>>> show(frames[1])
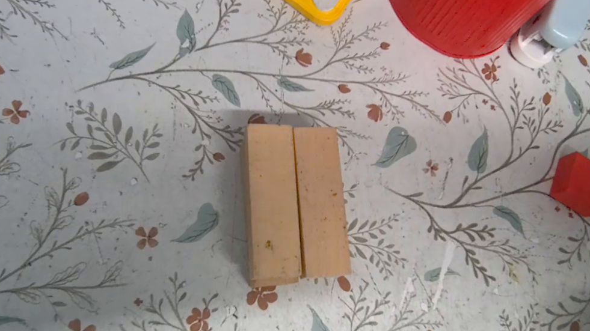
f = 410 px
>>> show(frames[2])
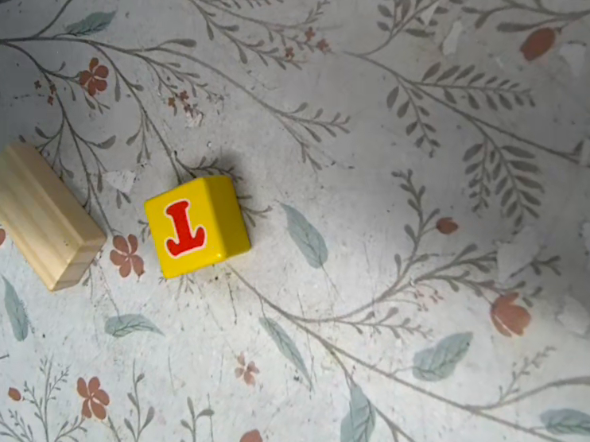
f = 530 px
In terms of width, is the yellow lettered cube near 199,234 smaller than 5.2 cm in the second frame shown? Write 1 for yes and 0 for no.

1

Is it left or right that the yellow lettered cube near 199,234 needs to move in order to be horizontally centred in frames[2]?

right

